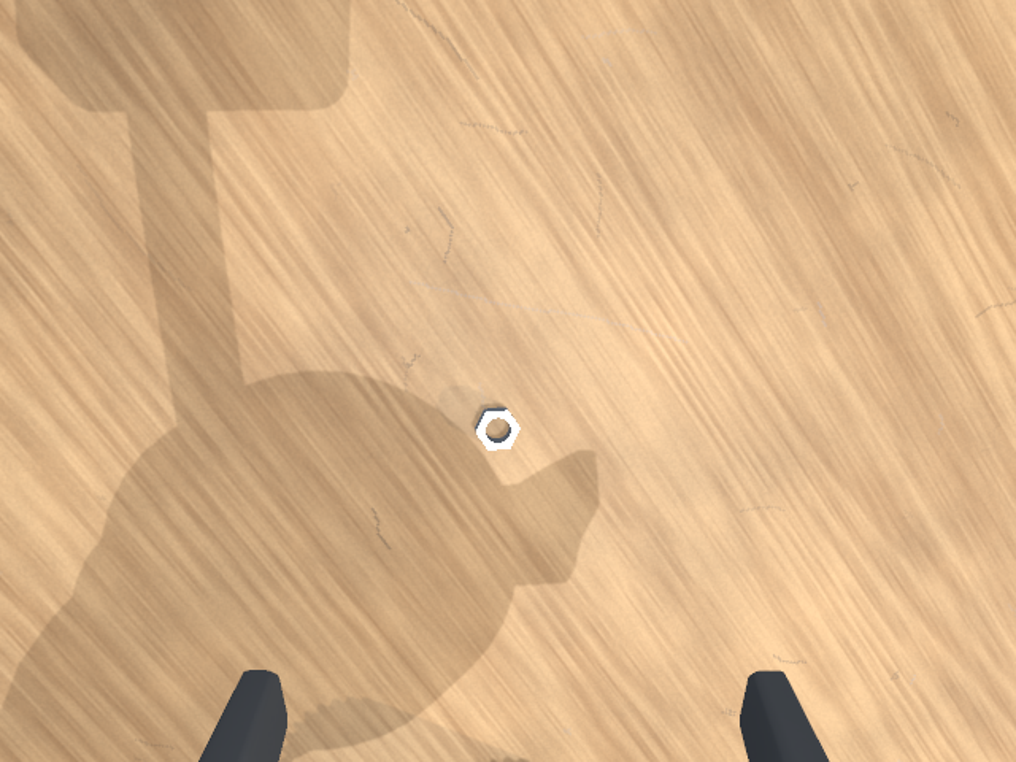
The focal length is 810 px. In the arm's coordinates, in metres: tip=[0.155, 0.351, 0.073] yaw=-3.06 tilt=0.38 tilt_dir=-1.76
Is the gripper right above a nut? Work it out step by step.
Nut: pixel (505, 438)
Going straight down, the gripper lands at: (480, 533)
Error right in the image ≈ 0.007 m
Error up in the image ≈ 0.027 m
Image right, in the arm's axes = (cos(yaw), sin(yaw)) = (cos(-3.06), sin(-3.06)) = (-0.997, -0.082)
Image up, in the arm's axes = (-sin(yaw), cos(yaw)) = (0.082, -0.997)
Move = error right × image right + error up × image up = 0.007 × (-0.997, -0.082) + 0.027 × (0.082, -0.997) = (-0.005, -0.027) m
Target = tip + move = (0.155, 0.351) + (-0.005, -0.027) = (0.150, 0.324) m
Length of the move = √((-0.005)² + (-0.027)²) = 0.027 m
Lined up (within 0.02 m)? 0.027 ≥ 0.02, so no
